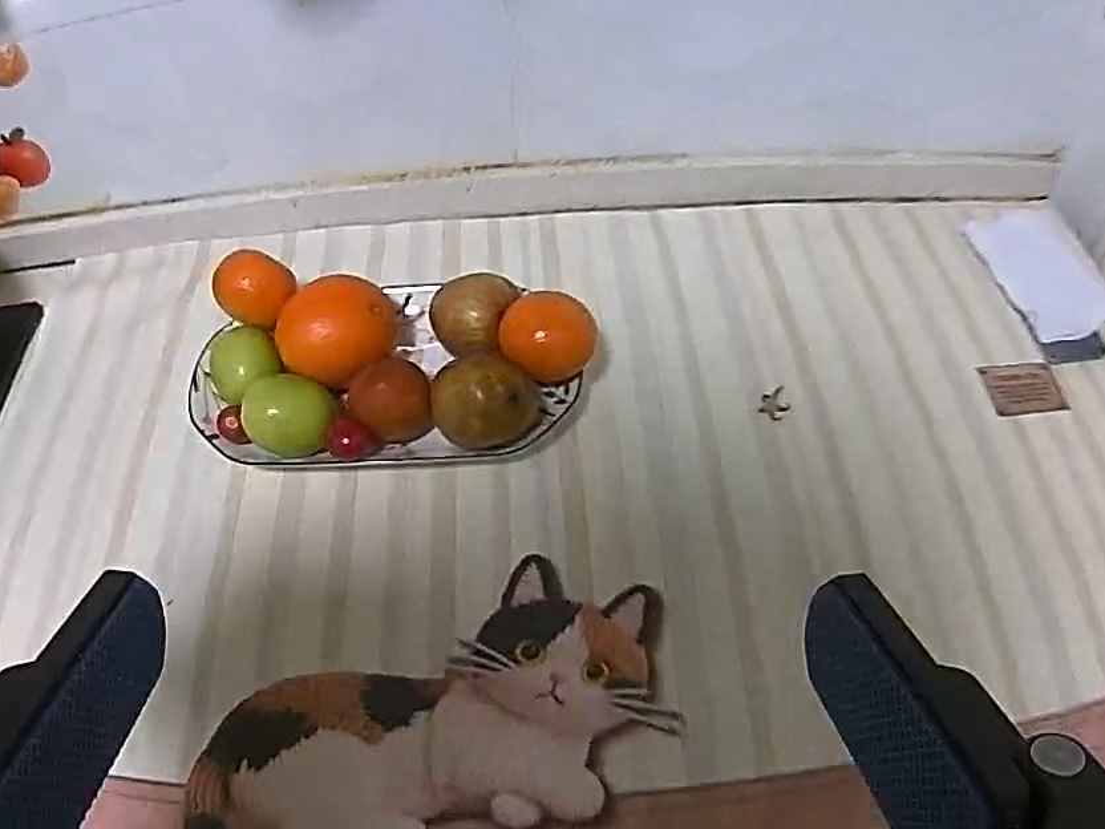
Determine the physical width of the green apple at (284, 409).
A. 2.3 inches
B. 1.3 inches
A
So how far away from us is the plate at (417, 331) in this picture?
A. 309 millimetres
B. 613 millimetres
B
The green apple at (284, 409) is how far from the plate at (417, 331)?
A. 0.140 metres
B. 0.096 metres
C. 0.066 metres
A
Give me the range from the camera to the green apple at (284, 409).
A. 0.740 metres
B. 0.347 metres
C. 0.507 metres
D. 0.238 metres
C
